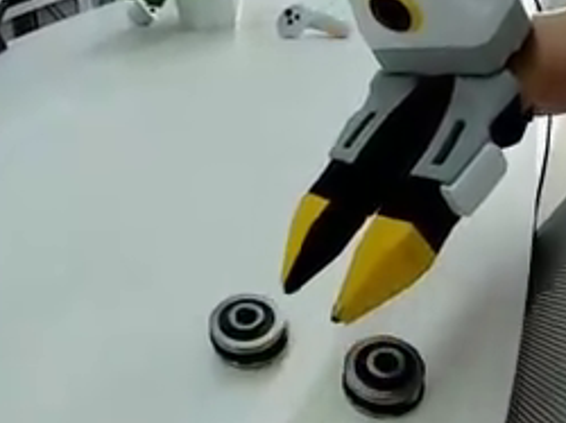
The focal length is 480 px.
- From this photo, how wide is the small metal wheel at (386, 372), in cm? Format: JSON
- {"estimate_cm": 4.0}
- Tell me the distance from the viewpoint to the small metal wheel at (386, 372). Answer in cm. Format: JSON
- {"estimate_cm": 23.0}
